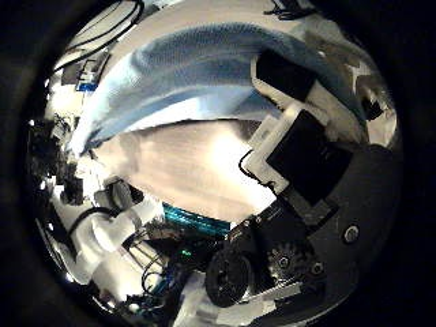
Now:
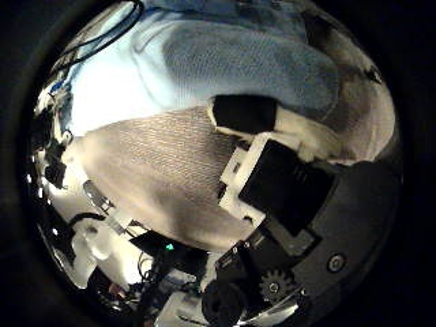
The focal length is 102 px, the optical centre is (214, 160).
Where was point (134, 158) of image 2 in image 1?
[211, 125]
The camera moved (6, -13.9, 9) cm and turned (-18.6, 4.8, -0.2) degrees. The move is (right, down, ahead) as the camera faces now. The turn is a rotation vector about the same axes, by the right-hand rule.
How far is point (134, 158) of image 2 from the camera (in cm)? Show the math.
Same point in image 1: (211, 125)
Lens distortion: too large to triangulate
Estimated depth: about 8.8 cm
